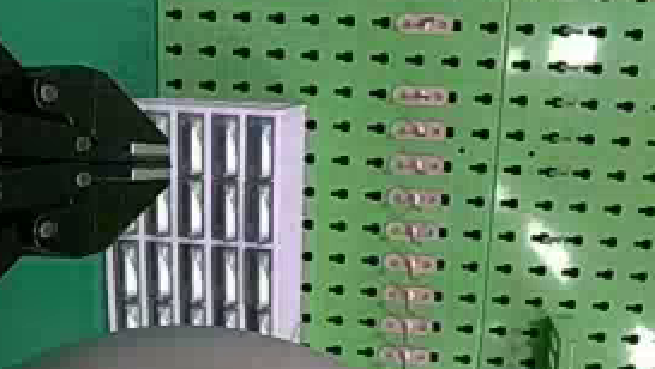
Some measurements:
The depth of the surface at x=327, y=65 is 29 in.
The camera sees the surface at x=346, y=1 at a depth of 28 in.
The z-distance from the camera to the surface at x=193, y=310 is 26 in.
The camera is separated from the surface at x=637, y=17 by 26 in.
